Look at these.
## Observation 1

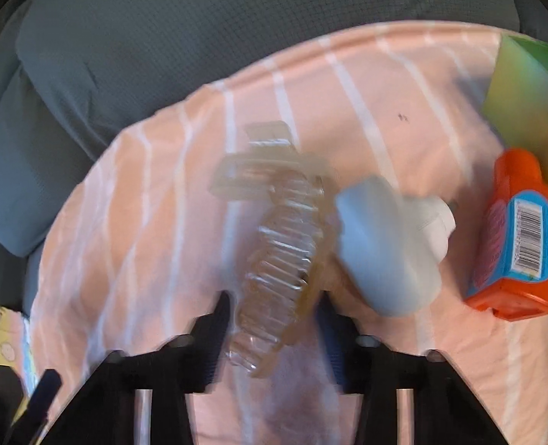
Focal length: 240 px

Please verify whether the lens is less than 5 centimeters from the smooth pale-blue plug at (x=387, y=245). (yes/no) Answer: No.
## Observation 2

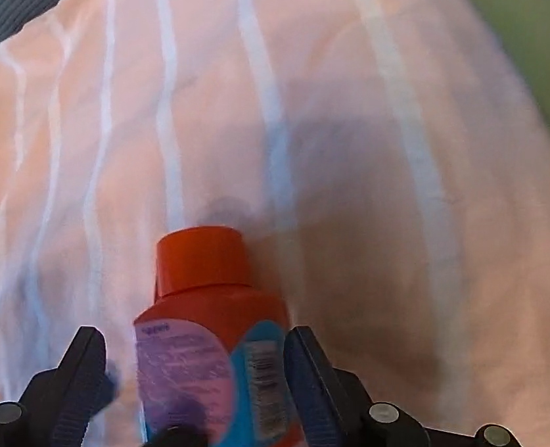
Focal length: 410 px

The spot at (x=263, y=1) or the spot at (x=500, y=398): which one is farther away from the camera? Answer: spot at (x=263, y=1)
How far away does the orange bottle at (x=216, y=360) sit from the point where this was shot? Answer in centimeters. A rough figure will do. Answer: 11
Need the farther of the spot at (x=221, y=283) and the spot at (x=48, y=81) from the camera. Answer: spot at (x=48, y=81)
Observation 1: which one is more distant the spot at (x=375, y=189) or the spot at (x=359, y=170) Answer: spot at (x=359, y=170)
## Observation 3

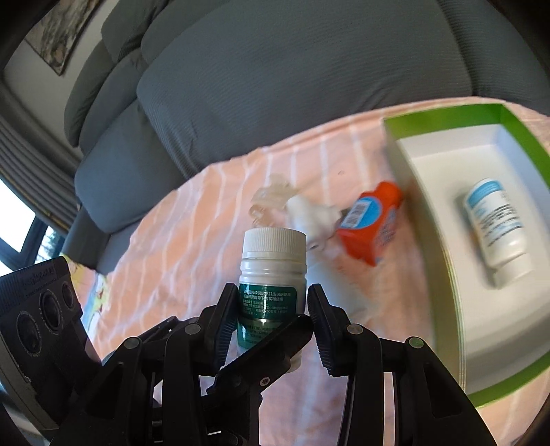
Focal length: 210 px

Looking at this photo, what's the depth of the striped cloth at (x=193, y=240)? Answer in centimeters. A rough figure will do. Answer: 37
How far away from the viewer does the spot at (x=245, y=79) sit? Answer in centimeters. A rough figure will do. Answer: 28
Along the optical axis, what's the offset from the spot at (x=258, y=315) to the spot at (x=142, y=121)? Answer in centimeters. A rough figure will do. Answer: 30
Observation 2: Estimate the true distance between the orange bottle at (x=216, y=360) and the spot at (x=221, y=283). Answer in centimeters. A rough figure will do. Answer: 3
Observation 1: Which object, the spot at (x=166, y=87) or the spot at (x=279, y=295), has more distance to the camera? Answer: spot at (x=166, y=87)
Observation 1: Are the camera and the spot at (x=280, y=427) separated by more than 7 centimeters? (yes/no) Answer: Yes.
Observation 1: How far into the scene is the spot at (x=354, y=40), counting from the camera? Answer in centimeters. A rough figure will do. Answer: 16
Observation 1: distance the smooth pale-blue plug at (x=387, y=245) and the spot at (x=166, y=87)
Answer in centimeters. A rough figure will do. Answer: 25
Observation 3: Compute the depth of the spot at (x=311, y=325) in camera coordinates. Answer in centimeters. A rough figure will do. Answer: 11
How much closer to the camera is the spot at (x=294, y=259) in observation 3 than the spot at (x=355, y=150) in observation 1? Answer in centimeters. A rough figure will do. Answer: 5
